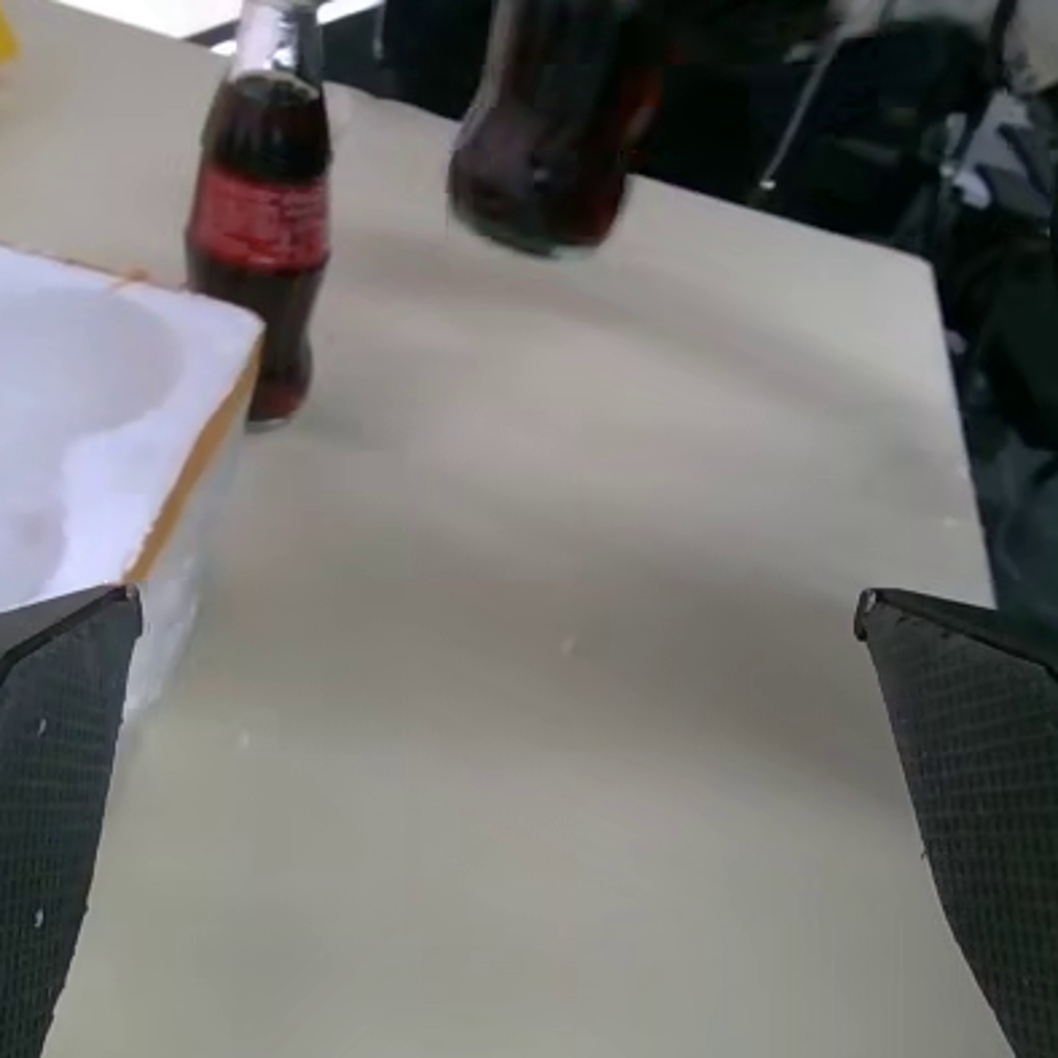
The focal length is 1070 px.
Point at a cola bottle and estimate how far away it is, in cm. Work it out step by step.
Pixel: (562, 108)
Endpoints: (494, 20), (659, 84)
Span in the image = sqrt((659 - 494)^2 + (84 - 20)^2) = 177 px
Real span: about 4.8 cm
Depth = focal length * real span / span in the image = 1070 * 4.8 / 177 = 29.0 cm
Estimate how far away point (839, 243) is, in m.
0.721
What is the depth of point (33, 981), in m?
0.074
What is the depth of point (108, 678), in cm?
9.3
